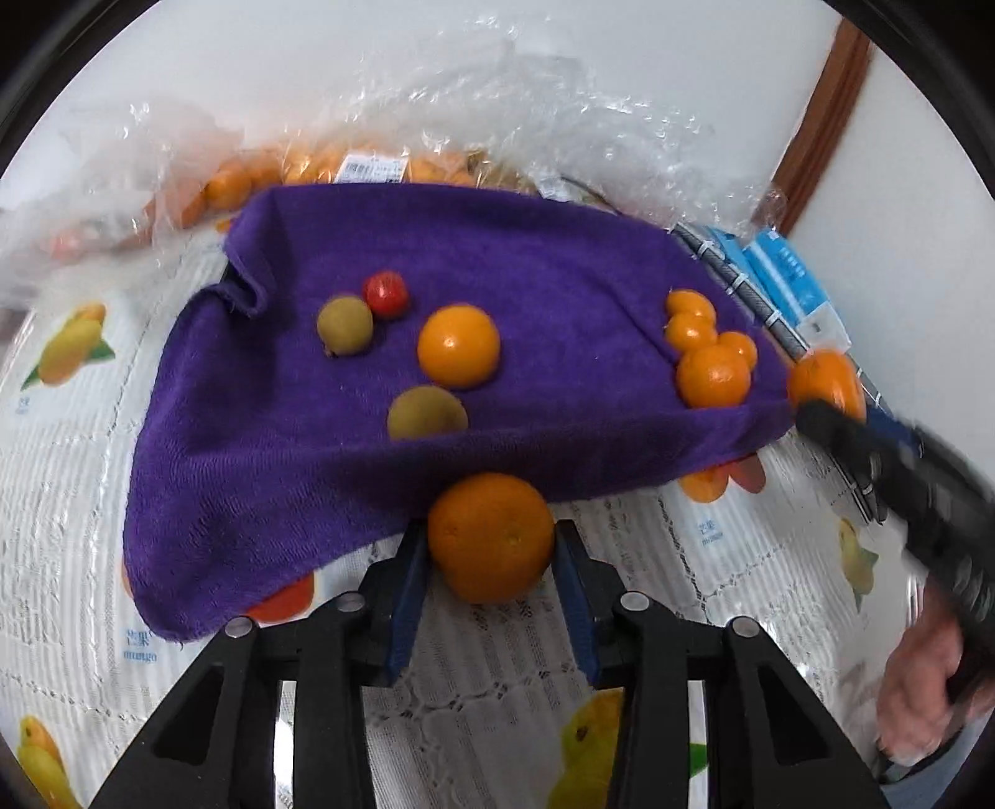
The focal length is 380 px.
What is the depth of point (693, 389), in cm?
18.3
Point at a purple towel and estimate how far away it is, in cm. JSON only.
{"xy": [529, 274], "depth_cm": 23.2}
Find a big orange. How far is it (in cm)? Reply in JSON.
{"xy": [492, 537], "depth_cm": 10.0}
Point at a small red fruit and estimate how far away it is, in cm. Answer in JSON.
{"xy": [386, 294], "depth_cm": 16.3}
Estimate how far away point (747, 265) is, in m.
0.325
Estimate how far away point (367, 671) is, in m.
0.064
